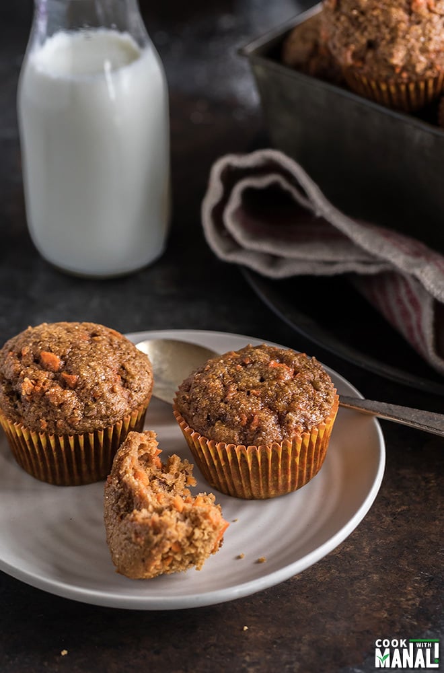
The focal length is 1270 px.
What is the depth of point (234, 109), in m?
0.89
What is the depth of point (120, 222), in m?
0.70
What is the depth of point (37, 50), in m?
0.66
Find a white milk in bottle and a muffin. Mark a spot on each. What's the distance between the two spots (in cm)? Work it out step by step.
White milk in bottle: at (95, 151), depth ≈ 67.0 cm
Muffin: at (257, 419), depth ≈ 52.9 cm
Offset across the image ≈ 15.6 cm
Depth offset = 67.0 - 52.9 = 14.1 cm
Distance = sqrt(offset across the image^2 + depth offset^2) = sqrt(15.6^2 + 14.1^2) = 21.0 cm
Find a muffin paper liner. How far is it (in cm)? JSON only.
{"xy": [260, 460], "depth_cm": 52.8}
